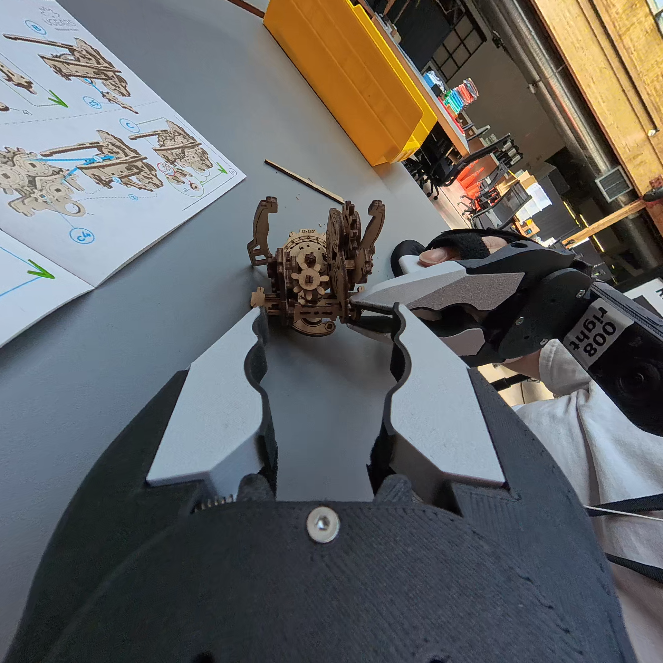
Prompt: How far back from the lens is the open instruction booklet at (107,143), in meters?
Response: ~0.154 m

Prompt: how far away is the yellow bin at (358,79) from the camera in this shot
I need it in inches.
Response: ~15.9 in

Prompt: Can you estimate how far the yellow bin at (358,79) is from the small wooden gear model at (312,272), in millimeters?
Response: ~445 mm

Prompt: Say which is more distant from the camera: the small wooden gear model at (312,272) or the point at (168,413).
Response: The small wooden gear model at (312,272)

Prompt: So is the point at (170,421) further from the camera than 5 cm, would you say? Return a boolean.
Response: True

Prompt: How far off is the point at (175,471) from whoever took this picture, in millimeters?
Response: ~63 mm

